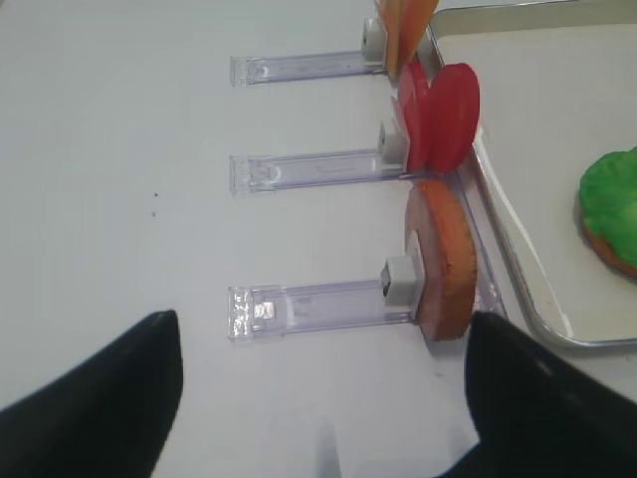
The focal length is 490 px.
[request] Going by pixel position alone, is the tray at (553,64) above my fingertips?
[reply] yes
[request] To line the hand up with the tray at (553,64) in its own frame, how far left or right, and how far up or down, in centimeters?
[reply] 21.2 cm right, then 3.6 cm up
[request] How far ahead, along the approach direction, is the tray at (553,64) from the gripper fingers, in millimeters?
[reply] around 354 mm
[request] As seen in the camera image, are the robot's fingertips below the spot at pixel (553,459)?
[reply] no
